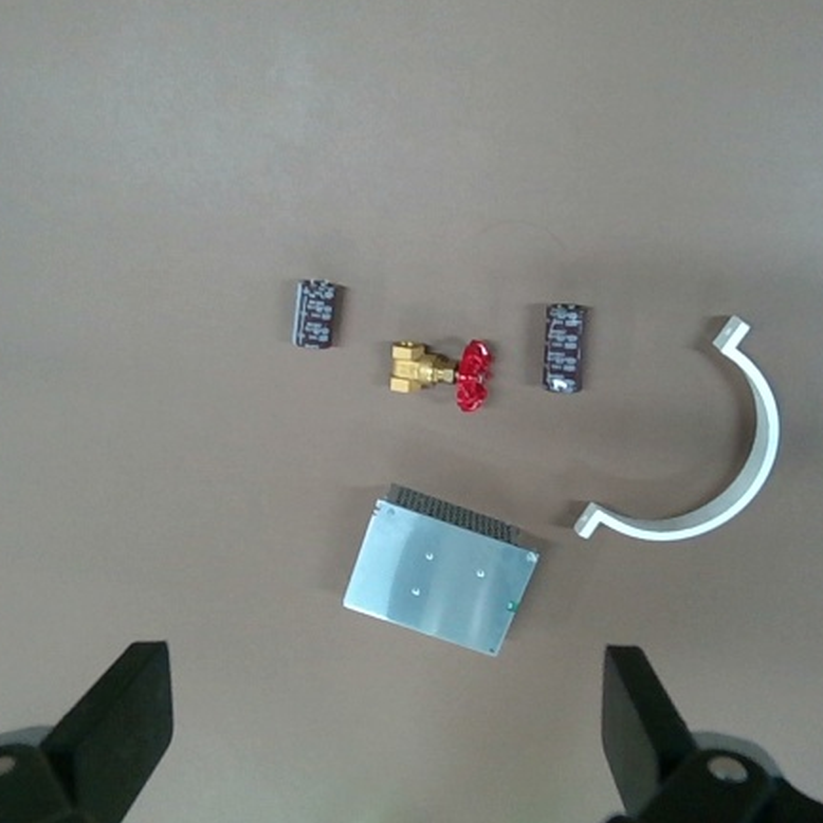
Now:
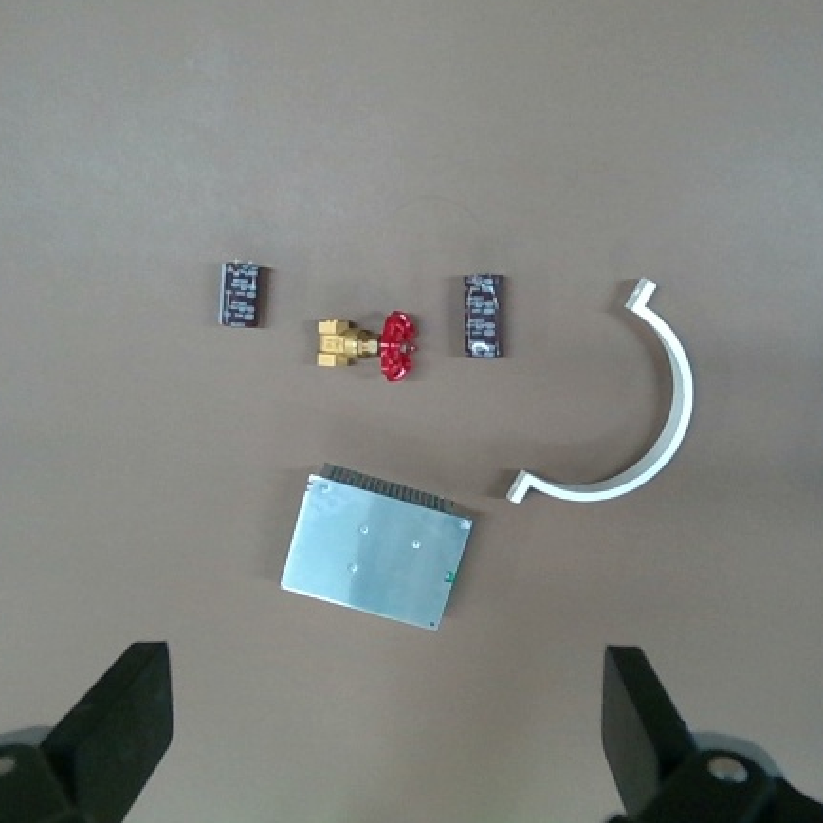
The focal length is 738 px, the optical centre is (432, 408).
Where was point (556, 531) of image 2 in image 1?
[622, 565]
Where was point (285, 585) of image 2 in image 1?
[347, 603]
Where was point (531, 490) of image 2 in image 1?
[601, 526]
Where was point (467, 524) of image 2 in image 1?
[533, 557]
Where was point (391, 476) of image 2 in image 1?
[458, 501]
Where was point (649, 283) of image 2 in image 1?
[742, 324]
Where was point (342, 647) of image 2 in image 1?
[398, 662]
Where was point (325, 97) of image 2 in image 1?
[411, 112]
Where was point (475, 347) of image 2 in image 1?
[553, 382]
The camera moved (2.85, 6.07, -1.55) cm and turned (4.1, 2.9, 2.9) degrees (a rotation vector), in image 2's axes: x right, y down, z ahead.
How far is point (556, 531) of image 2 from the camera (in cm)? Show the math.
Match in image 1: (622, 565)
Lens distortion: small
With the camera's turn undone = (622, 565) rotated by (-4.1, -2.9, -2.9) degrees = (595, 610)
Disparity in y = 610 - 531 = 79 px
Pixels from centre = 610 - 408 = 202 px
Depth = (focal length * move down - pixels from centre * move ahead) / disparity = (738 * 6.07 - 202 * (-1.55)) / 79 = (4479.66 - (-313.1)) / 79 = 4792.76 / 79 = 60.7 cm
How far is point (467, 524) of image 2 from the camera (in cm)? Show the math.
Match in image 1: (533, 557)
Lens distortion: small
With the camera's turn undone = (533, 557) rotated by (-4.1, -2.9, -2.9) degrees = (505, 607)
Disparity in y = 607 - 524 = 83 px
Pixels from centre = 607 - 408 = 199 px
Depth = (focal length * move down - pixels from centre * move ahead) / disparity = (738 * 6.07 - 199 * (-1.55)) / 83 = (4479.66 - (-308.45)) / 83 = 4788.11 / 83 = 57.7 cm
